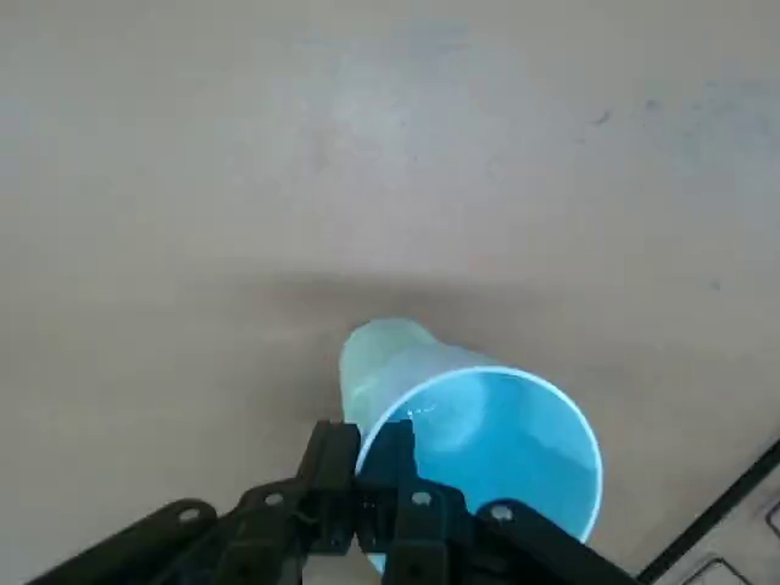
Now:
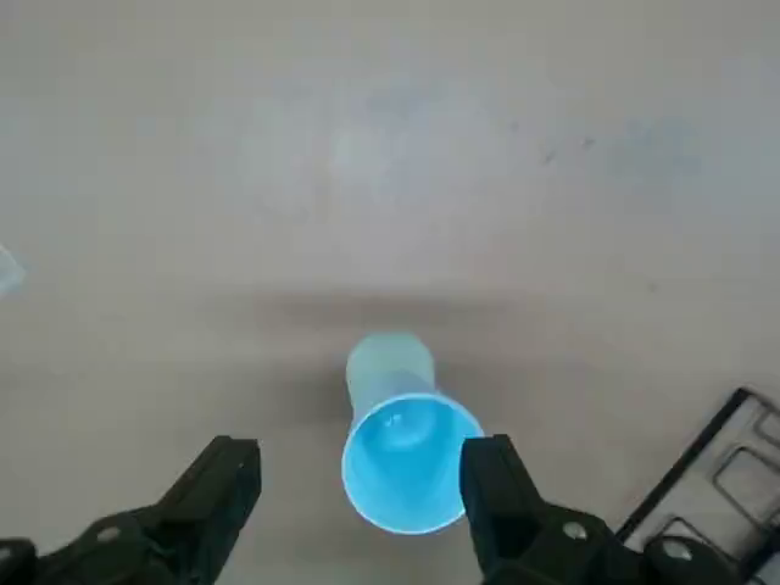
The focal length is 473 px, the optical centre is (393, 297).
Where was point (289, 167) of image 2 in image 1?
[287, 117]
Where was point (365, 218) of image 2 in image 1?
[374, 184]
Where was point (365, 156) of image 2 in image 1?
[378, 109]
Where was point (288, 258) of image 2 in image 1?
[280, 227]
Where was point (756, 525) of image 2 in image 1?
out of view
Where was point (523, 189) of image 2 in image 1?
[565, 159]
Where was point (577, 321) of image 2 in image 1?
[618, 321]
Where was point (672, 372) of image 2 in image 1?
[726, 388]
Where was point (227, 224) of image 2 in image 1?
[210, 182]
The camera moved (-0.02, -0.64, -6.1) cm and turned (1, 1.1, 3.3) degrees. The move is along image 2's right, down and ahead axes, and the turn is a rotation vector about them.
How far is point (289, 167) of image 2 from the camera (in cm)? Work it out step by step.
Match in image 1: (287, 117)
Lens distortion: small
With the camera's turn undone = (287, 117) rotated by (-1, -1.1, -3.3) degrees = (268, 132)
Parallax in y = 132 - 167 = -35 px
Pixels from centre = 132 - 297 = -165 px
Depth = (focal length * move down - pixels from centre * move ahead) / parallax = (473 * (-0.64) - (-165) * (-6.1)) / (-35) = (-302.72 - 1006.5) / (-35) = -1309.22 / (-35) = 37.4 cm
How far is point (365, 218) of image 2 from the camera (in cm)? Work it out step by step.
Match in image 1: (374, 184)
Lens distortion: small
With the camera's turn undone = (374, 184) rotated by (-1, -1.1, -3.3) degrees = (359, 194)
Parallax in y = 194 - 218 = -24 px
Pixels from centre = 194 - 297 = -103 px
Depth = (focal length * move down - pixels from centre * move ahead) / parallax = (473 * (-0.64) - (-103) * (-6.1)) / (-24) = (-302.72 - 628.3) / (-24) = -931.02 / (-24) = 38.8 cm
